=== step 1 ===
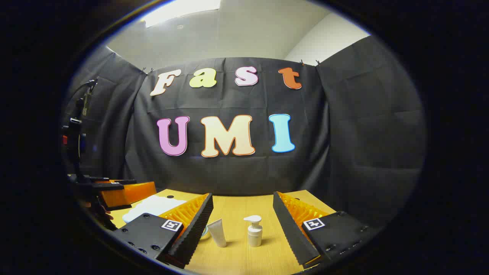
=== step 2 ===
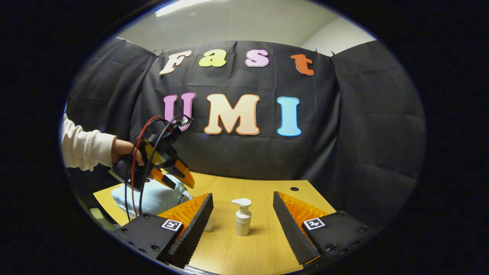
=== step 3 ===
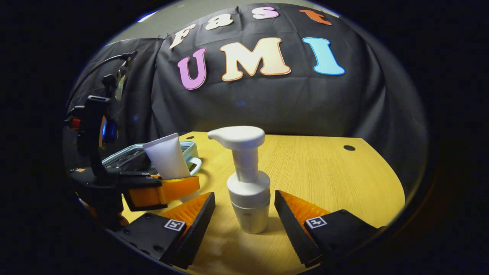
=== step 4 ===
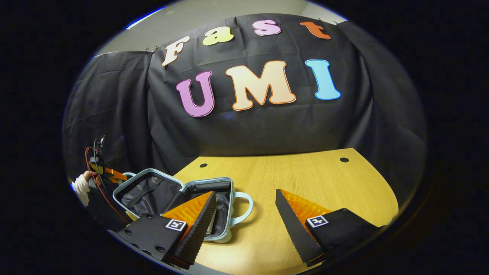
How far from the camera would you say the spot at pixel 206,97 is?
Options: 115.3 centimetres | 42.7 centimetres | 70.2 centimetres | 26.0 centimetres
70.2 centimetres
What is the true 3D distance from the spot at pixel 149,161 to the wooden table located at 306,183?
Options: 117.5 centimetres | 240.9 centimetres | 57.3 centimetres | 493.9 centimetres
117.5 centimetres
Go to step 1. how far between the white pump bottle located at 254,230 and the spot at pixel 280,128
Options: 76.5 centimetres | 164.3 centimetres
76.5 centimetres
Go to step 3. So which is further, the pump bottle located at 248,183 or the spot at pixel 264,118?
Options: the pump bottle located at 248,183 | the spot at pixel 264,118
the spot at pixel 264,118
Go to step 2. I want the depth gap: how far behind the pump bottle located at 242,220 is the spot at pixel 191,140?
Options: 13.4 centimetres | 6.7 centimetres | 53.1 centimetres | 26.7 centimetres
53.1 centimetres
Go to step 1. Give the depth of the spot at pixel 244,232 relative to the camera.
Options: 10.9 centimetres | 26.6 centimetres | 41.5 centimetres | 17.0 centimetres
41.5 centimetres
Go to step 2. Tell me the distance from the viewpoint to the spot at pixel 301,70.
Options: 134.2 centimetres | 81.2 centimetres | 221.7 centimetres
81.2 centimetres
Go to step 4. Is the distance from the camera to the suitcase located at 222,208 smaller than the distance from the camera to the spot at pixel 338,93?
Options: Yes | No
Yes
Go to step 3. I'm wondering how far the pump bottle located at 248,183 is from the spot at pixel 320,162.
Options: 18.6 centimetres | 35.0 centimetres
35.0 centimetres
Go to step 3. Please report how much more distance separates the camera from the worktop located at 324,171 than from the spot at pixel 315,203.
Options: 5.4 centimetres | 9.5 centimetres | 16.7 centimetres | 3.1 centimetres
9.5 centimetres
